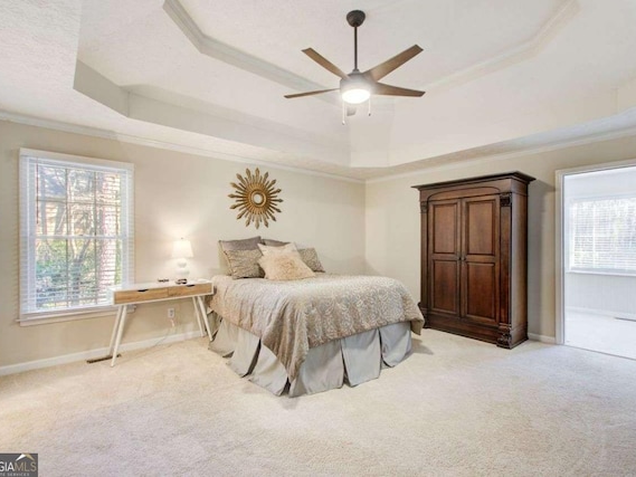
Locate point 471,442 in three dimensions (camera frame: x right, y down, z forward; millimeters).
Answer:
(927, 1236, 1903)

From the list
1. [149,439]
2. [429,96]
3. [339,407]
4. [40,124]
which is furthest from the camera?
[429,96]

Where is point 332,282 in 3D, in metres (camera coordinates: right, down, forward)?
(0.15, 0.44, 3.21)

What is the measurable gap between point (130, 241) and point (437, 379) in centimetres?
346

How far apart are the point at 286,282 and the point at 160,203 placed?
1.80 m

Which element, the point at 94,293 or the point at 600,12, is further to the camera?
the point at 94,293

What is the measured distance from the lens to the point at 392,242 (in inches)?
217

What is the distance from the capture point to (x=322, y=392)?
2578 millimetres

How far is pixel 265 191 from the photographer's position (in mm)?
4653

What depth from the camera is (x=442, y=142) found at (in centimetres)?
427

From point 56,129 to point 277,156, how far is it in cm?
236

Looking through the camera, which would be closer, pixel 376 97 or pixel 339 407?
pixel 339 407

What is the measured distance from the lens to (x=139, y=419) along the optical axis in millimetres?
2203

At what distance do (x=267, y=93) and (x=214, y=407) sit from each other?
9.98 feet

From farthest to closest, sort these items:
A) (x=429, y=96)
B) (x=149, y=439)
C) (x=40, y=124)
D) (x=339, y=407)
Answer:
(x=429, y=96) > (x=40, y=124) > (x=339, y=407) > (x=149, y=439)

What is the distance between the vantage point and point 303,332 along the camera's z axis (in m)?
2.44

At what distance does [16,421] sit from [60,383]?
603 millimetres

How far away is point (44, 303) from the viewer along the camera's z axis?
10.3 ft

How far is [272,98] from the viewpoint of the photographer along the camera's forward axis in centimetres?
356

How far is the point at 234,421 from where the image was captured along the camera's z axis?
2.17 m

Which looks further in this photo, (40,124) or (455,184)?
(455,184)

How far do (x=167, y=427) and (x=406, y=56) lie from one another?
293cm

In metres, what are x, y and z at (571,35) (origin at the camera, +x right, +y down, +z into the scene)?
(2.05, -1.64, 2.52)
